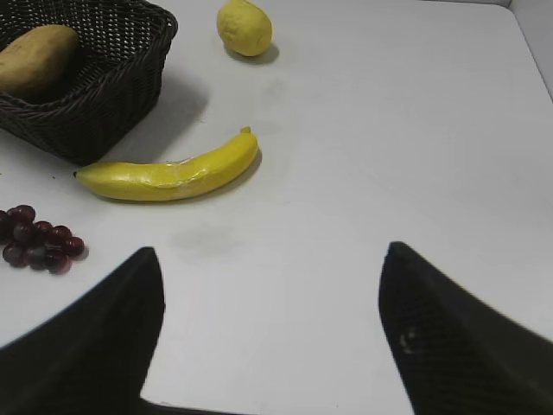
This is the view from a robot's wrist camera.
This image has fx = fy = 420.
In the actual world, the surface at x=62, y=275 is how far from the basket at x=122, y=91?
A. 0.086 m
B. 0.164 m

B

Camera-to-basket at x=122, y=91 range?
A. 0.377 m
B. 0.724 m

A

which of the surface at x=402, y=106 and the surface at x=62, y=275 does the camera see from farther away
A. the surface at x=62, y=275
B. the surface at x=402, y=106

B

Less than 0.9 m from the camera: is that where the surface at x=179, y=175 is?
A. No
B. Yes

B

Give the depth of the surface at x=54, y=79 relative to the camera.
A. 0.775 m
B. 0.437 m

B

